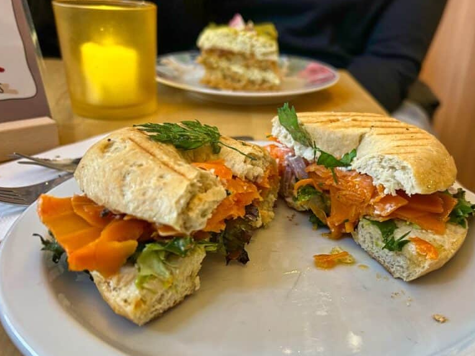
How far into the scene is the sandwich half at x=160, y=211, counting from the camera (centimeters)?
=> 30.7 centimeters.
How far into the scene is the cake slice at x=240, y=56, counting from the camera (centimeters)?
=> 60.1 centimeters.
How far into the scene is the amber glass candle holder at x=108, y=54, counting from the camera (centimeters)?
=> 48.9 centimeters.
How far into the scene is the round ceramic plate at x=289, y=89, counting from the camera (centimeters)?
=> 58.3 centimeters.
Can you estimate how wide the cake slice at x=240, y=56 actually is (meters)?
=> 0.066 meters.
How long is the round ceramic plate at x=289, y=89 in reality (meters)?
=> 0.171 meters.
